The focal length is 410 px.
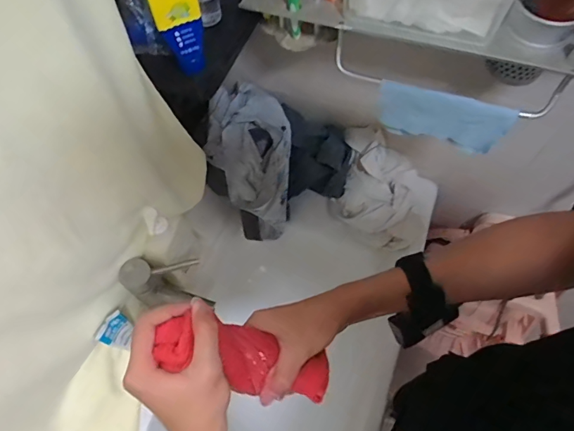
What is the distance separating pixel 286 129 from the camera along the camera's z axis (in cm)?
75.2

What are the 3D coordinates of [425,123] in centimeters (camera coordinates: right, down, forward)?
(17.5, -11.6, 52.3)

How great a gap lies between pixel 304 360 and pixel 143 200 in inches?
12.59

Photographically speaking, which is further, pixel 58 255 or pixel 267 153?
pixel 267 153

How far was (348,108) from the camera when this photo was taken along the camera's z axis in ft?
2.365

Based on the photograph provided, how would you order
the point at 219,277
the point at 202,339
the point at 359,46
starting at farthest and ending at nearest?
the point at 219,277 → the point at 359,46 → the point at 202,339

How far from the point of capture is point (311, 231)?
810 mm

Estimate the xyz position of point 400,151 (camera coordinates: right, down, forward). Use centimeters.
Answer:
(21.0, -11.9, 76.5)

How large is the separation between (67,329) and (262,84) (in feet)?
1.654

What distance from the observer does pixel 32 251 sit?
41.2 cm

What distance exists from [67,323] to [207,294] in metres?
0.304

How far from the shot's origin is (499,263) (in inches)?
15.31

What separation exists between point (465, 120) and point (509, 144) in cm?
22.2

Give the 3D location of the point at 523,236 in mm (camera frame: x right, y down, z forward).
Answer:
(224, 20, 393)

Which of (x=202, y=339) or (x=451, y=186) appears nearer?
(x=202, y=339)

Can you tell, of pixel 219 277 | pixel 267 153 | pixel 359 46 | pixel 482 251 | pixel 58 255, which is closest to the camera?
pixel 482 251

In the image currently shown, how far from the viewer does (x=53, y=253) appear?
443 mm

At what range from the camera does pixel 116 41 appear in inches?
16.10

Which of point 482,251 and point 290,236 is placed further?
point 290,236

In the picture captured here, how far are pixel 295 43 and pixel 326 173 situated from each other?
315 millimetres

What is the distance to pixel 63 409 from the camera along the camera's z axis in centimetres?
61.3

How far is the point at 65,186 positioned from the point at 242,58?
16.76 inches

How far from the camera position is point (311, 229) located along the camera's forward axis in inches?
31.96
